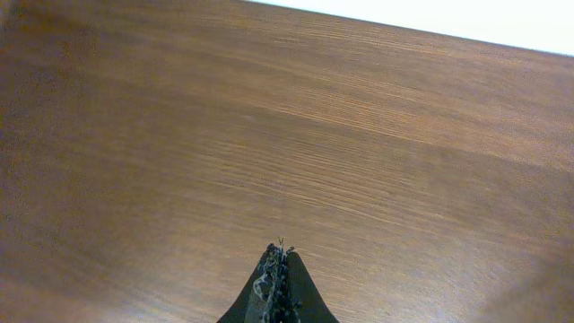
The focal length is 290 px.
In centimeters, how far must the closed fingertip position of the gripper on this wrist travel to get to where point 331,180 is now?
26.4

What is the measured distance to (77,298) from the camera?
0.345 m

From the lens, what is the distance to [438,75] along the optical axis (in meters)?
0.370

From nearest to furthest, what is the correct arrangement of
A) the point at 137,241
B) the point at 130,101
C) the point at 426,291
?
the point at 426,291 < the point at 137,241 < the point at 130,101

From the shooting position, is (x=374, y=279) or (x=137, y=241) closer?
(x=374, y=279)

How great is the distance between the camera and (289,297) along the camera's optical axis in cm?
6.6

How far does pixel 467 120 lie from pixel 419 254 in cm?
17.5

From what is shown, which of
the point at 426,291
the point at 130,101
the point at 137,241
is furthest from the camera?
the point at 130,101

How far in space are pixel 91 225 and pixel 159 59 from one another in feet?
0.763

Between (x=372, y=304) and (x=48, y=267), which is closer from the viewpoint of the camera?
(x=372, y=304)

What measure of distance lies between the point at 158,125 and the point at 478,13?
415 millimetres

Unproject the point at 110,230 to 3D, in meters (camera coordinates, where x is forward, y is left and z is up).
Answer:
(0.358, 0.219, -0.084)

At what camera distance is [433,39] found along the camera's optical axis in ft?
1.244

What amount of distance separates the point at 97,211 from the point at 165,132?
130 millimetres

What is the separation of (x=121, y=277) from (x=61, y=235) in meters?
0.096

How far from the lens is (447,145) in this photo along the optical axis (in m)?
0.353

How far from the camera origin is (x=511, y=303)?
0.319m

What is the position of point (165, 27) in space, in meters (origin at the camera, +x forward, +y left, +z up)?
(0.404, 0.171, 0.188)

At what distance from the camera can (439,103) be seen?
0.363 meters

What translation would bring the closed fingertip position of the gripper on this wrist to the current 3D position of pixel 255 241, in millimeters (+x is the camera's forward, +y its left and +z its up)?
(251, 38, -61)

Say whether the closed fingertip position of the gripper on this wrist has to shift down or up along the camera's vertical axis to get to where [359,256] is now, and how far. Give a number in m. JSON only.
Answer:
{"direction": "down", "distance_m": 0.075}

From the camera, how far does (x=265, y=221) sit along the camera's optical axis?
0.349 m

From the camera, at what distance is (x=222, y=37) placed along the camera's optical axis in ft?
1.301

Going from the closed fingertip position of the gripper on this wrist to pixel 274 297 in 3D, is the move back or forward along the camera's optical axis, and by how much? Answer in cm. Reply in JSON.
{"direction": "back", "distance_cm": 3.1}

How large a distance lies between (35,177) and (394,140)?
46.3cm

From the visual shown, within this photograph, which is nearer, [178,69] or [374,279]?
[374,279]

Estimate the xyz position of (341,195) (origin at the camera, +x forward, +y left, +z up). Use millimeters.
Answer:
(350, -64, -40)
